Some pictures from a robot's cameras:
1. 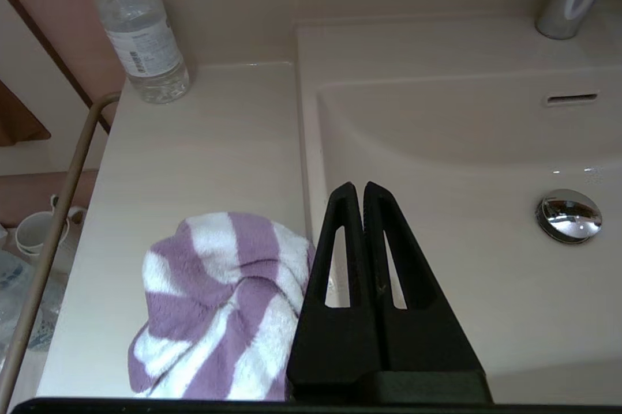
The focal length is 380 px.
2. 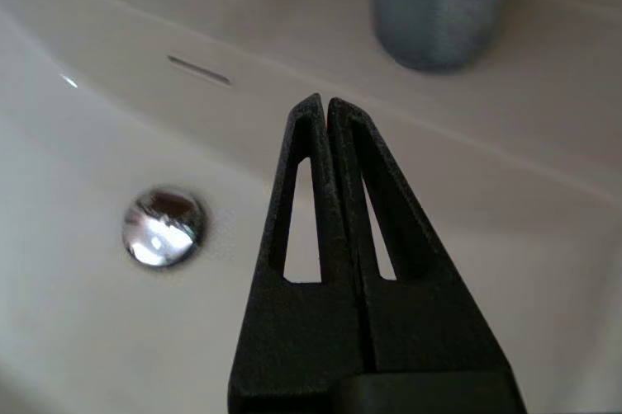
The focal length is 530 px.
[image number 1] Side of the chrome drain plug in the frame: right.
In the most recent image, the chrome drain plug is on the left.
